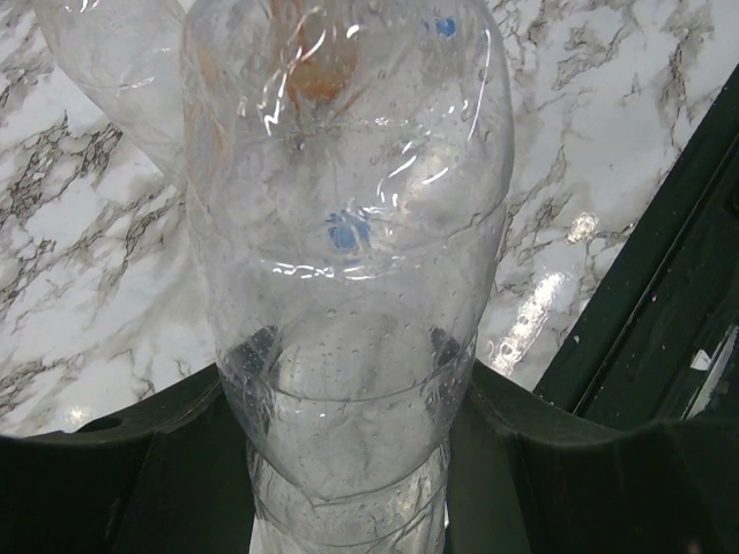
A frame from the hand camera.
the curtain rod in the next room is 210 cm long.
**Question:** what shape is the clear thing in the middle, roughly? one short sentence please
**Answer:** it's roughly a long, rounded cylinder.

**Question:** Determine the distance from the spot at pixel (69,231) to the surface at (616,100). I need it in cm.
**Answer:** I'd say 44.8 cm.

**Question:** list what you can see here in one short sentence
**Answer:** there are two clear plastic items, a white marbled surface, a dark green edge and black gripper fingers.

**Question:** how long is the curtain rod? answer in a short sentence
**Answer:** the curtain rod is 210 cm long.

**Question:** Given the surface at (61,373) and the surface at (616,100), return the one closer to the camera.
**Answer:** The surface at (61,373) is nearer the lens.

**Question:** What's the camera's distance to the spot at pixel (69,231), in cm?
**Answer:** It's about 33.8 cm away.

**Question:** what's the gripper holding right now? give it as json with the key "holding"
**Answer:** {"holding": "clear plastic bottle"}

